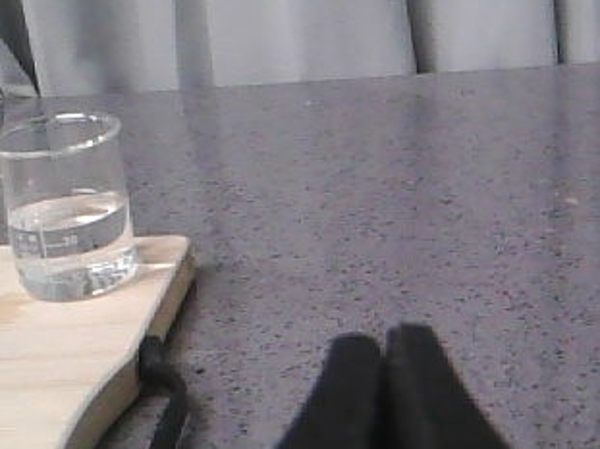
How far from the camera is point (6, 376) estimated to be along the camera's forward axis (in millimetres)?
322

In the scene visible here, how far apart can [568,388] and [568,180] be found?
0.20 metres

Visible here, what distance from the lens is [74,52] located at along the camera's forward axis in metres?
0.73

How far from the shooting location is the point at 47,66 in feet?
2.42

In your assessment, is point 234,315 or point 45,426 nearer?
point 45,426

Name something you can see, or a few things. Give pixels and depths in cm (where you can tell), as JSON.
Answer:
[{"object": "beaker", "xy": [66, 209]}, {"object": "black strap", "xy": [168, 440], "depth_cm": 29.2}]

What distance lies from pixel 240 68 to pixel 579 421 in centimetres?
51.1

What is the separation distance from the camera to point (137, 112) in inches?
26.94

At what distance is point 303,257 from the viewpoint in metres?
0.42

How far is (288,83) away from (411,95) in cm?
11.0

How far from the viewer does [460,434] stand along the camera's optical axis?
0.09 m

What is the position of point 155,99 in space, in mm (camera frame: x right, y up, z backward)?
(-108, 94, -715)

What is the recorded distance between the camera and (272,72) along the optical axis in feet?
2.42

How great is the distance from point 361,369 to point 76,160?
0.27 meters

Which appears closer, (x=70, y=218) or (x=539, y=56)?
(x=70, y=218)

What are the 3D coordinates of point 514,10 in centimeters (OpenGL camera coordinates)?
(16.0, 16.0, -68.8)

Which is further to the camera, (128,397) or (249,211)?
(249,211)

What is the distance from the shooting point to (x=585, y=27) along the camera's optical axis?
688 mm
